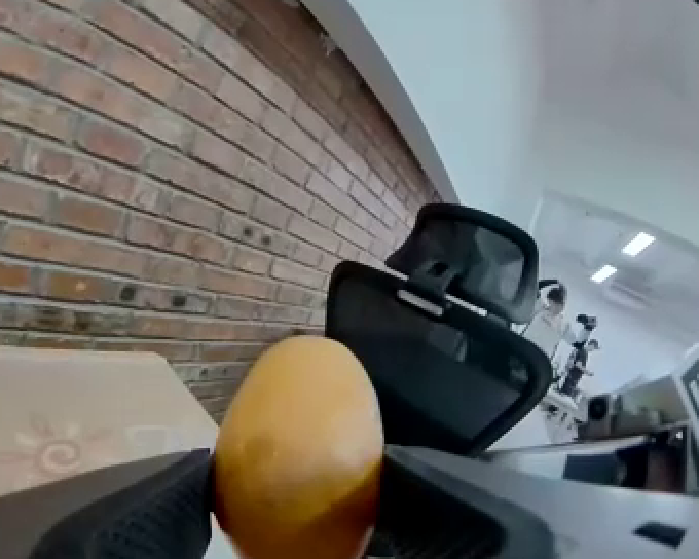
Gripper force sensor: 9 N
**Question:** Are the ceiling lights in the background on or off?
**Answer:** They are on

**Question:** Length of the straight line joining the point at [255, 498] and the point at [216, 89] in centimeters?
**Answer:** 61.4 cm or so.

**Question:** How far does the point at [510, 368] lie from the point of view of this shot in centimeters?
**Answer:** 52.0 cm or so.

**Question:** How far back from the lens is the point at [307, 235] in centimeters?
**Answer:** About 82.6 cm.

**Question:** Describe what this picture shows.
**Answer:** A gripper with dark fingers holds a smooth yellow-orange oval object in a room with a brick wall, a black mesh office chair and other equipment in the background.

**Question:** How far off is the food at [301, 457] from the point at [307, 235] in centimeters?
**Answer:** ~77.4 cm

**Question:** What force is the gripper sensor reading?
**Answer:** 9 N

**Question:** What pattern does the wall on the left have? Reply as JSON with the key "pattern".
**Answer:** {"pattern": "brick"}

